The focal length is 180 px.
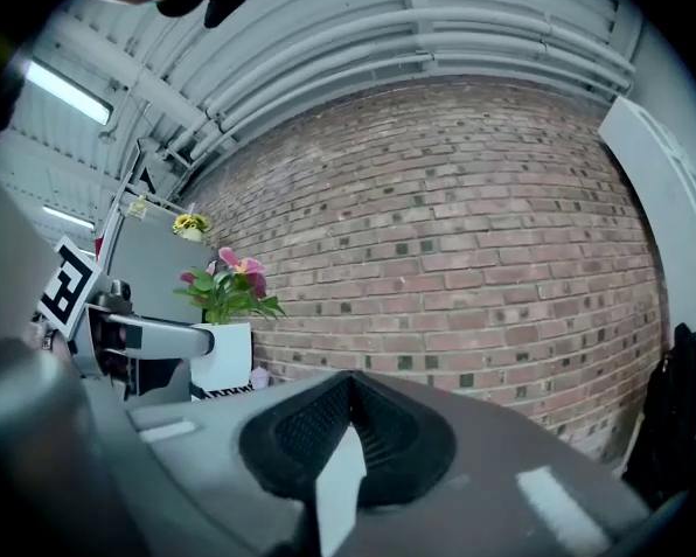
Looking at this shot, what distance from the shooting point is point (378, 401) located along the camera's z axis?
2.99 inches

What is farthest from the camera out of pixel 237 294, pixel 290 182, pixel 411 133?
pixel 290 182

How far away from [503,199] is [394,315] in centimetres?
55.6

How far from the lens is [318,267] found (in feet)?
2.119

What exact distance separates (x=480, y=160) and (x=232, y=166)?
164.9cm

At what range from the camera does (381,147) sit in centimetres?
67.4

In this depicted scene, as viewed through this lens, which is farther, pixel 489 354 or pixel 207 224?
pixel 207 224

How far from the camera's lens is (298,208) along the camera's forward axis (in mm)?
751

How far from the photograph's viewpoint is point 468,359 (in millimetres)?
412

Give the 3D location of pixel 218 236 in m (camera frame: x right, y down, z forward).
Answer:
(-0.817, -0.271, 0.968)

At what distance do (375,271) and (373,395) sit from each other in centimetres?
49.7

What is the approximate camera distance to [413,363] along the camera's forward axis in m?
0.464

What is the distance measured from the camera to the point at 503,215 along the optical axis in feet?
1.475

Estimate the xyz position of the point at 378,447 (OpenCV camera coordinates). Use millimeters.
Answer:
(16, 89, 70)

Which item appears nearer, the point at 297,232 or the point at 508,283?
the point at 508,283

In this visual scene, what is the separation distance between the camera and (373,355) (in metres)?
0.511

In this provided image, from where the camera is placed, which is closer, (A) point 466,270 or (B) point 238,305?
(B) point 238,305

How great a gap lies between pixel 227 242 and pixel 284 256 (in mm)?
496

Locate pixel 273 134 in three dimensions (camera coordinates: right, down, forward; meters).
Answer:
(-0.549, -1.064, 1.051)

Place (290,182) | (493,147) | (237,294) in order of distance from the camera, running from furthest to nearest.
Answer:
(290,182) > (493,147) > (237,294)

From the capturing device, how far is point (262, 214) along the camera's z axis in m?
0.841

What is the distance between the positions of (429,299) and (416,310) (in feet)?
0.161

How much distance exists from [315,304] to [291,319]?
0.121 metres
